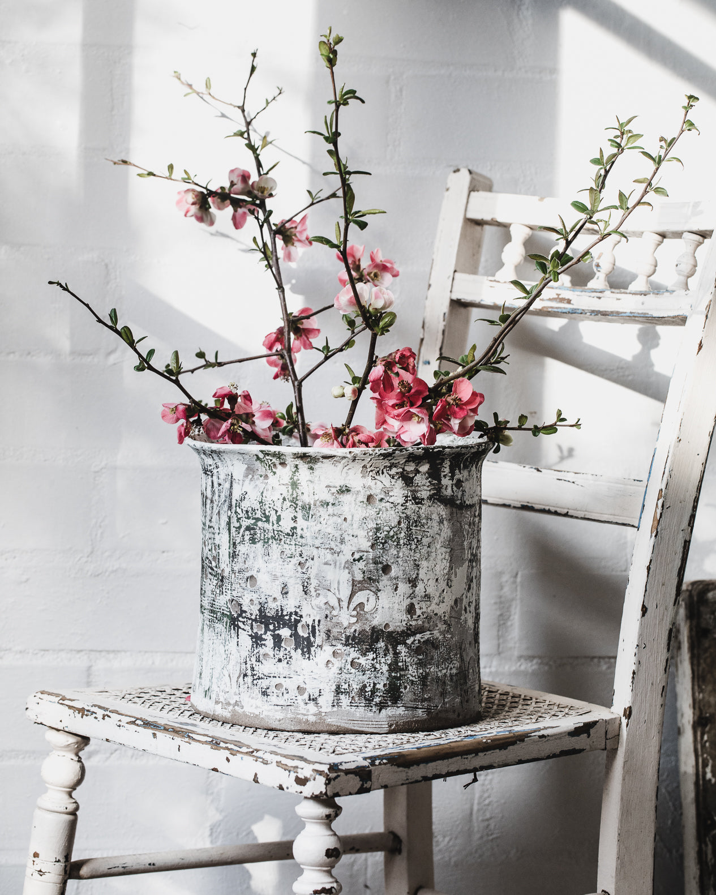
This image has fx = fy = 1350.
Could you work out the distance between the thin brown twig @ x=562, y=270 and the weathered ceramic vase @ x=340, y=586? (in cm)
About 33.4 centimetres, straight-line.
Is the breadth of the weathered ceramic vase @ x=340, y=586 smaller than 10 centimetres? True or false?
False
So how long's the planter rim @ x=347, y=451? (in cm)
Estimated 25.6 centimetres.
